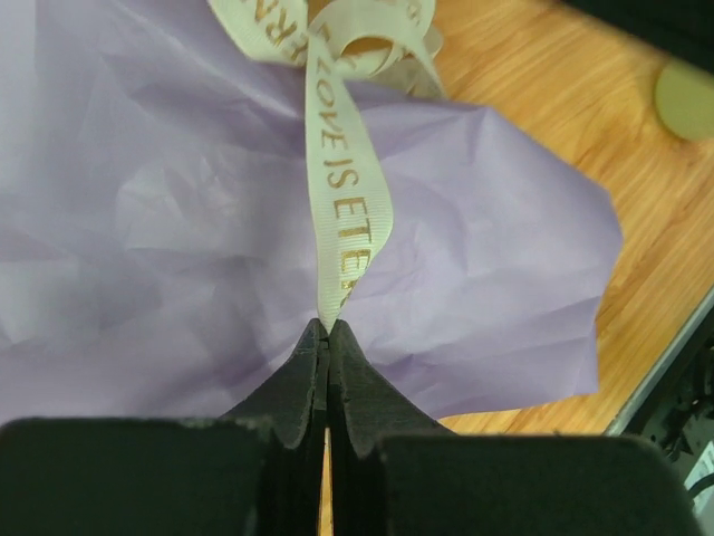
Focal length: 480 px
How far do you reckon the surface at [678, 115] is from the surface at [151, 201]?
about 14.4 in

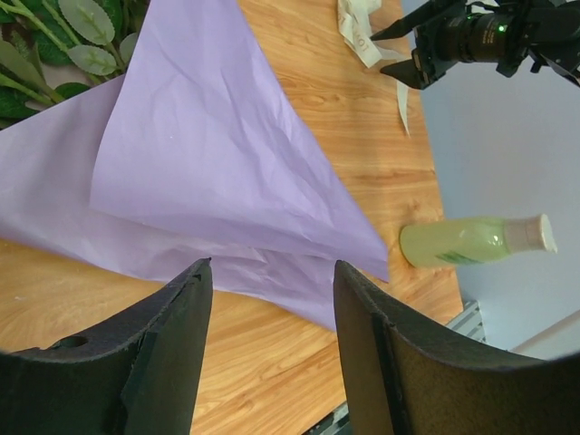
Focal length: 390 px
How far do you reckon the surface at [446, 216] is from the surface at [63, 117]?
about 27.1 in

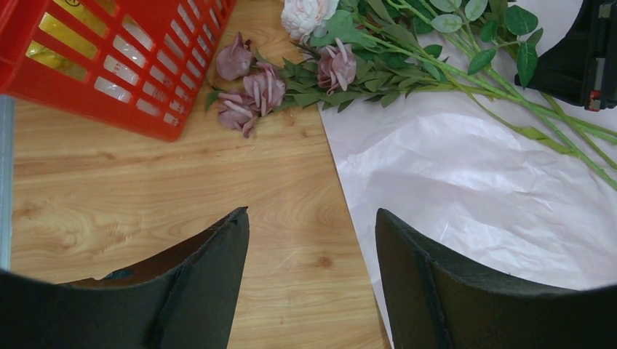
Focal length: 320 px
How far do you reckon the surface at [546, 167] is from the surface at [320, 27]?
about 11.1 in

